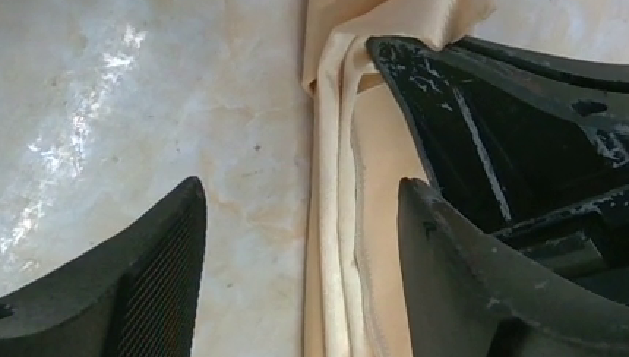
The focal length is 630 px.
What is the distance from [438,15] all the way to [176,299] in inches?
5.42

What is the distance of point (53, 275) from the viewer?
92 millimetres

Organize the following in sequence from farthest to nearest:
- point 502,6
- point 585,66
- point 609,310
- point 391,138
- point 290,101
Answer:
1. point 502,6
2. point 391,138
3. point 290,101
4. point 585,66
5. point 609,310

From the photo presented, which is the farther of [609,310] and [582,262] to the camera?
[582,262]

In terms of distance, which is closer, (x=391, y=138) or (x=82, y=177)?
(x=82, y=177)

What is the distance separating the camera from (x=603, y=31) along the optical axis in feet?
1.195

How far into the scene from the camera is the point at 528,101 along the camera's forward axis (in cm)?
18.5

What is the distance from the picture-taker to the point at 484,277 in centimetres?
9.0

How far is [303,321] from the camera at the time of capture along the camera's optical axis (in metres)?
0.303

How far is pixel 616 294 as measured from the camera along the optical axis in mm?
173

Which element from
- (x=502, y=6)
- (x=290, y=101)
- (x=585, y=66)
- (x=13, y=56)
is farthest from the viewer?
(x=502, y=6)

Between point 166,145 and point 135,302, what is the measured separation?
13.3cm

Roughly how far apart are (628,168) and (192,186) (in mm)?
116

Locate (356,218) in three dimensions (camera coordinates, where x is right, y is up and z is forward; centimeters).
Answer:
(1.8, -1.7, 28.0)

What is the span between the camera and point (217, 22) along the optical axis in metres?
0.206

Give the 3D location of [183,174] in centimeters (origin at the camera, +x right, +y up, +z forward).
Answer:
(-4.7, 0.2, 22.5)

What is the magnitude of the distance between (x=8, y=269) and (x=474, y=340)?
0.165m

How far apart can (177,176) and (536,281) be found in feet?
0.510

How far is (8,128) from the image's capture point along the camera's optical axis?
179mm

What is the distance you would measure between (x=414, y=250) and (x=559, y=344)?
0.066 m

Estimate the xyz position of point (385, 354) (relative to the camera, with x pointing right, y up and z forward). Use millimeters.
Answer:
(34, -85, 318)

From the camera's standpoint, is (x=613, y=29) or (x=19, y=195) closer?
(x=19, y=195)

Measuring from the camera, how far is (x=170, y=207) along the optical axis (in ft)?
0.406
